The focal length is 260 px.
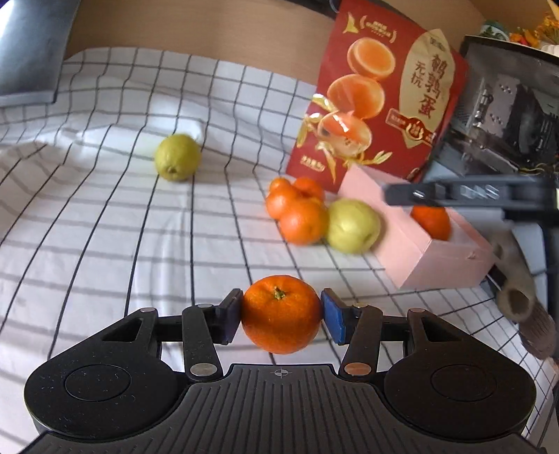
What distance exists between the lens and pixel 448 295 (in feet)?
0.917

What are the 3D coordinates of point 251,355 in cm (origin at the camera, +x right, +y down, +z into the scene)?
(-1.8, 7.9, 15.2)

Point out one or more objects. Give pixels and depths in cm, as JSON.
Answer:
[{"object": "red printed bag", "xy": [384, 105], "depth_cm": 35.3}, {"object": "yellow-green fruit", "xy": [352, 227], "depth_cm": 25.3}, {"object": "pink box", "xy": [419, 251], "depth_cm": 23.8}, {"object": "checked cloth", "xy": [104, 244], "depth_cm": 18.3}]

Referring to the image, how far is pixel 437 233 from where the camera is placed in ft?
1.132

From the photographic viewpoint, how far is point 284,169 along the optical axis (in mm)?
440

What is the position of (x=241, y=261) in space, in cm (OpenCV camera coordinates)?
(-3.4, 2.7, 22.6)

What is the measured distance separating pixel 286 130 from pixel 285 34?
0.179 metres

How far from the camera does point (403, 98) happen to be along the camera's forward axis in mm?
347

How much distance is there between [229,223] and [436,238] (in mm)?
301

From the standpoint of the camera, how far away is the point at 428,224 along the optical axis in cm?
35.1

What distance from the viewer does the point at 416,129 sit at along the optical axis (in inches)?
14.75

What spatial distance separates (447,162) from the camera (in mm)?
481

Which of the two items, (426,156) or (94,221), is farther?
(426,156)

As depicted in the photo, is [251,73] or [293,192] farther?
[251,73]

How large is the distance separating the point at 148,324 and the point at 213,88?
406 millimetres

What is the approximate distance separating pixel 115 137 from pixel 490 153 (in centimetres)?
63.2

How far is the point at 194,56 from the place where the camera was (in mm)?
337

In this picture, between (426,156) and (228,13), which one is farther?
(426,156)
